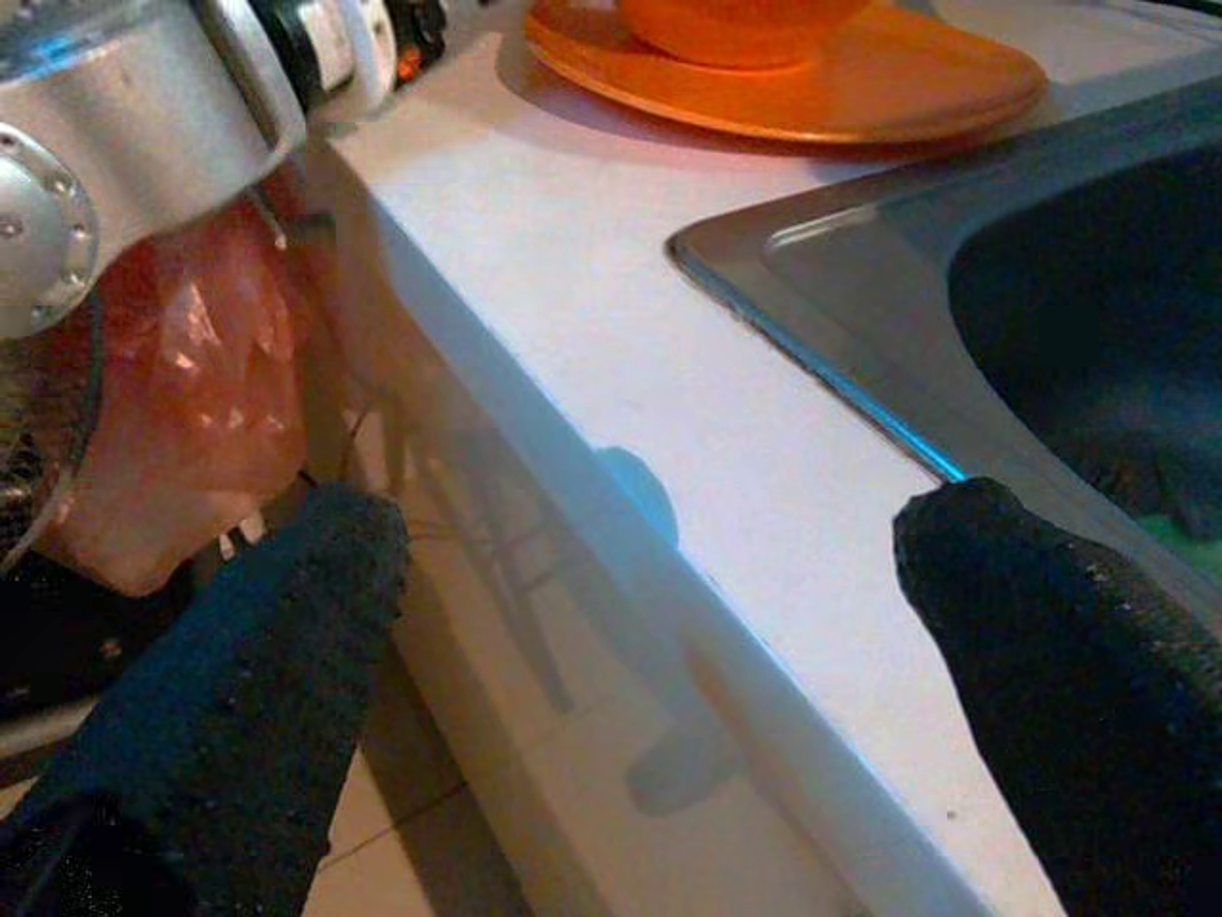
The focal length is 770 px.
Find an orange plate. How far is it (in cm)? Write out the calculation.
Pixel: (854, 85)
Endpoints: (551, 68), (1046, 78)
Size in pixels = √((1046 - 551)² + (78 - 68)²) = 495 px
Physical size ≈ 20.9 cm
Distance from the camera = focal length × physical size / size in pixels = 770 × 20.9 / 495 = 32.5 cm
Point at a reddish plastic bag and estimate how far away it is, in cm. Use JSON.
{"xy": [197, 444], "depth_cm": 43.0}
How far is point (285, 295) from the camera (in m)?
0.442
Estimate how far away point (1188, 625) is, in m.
0.067
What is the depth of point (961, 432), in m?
0.189
